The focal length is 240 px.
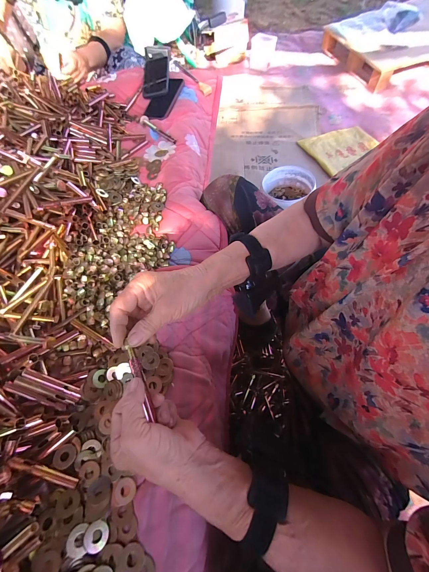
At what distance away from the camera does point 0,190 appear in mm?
422

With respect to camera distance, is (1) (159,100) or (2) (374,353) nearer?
(2) (374,353)

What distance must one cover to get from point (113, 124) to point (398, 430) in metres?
0.850

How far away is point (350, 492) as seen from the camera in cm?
28.7

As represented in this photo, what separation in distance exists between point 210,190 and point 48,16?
1.069m

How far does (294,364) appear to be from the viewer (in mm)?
401

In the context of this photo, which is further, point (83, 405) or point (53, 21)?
point (53, 21)

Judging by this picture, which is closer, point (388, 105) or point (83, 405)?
point (83, 405)

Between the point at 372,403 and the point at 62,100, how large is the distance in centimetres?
91.6

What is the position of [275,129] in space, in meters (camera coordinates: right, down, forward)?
(0.377, -0.968, 1.503)

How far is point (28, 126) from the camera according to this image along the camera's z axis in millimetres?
607

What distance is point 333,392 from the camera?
1.039 feet

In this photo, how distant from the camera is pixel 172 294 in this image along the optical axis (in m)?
0.265

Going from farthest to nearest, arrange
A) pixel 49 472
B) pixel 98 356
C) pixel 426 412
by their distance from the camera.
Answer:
1. pixel 98 356
2. pixel 49 472
3. pixel 426 412

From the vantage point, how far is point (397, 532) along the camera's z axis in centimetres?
22.5

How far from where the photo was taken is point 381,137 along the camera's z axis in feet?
4.887

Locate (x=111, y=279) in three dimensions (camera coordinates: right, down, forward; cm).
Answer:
(-16.7, -1.1, 39.6)

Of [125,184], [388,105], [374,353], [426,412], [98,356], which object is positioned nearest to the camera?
[426,412]

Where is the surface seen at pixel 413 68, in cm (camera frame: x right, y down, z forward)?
(150.0, -164.0, 183.1)

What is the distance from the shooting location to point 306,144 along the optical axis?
1431 millimetres

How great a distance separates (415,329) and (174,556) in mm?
320

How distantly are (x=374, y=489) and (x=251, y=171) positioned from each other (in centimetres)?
136.9

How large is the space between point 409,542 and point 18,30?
9.145 feet
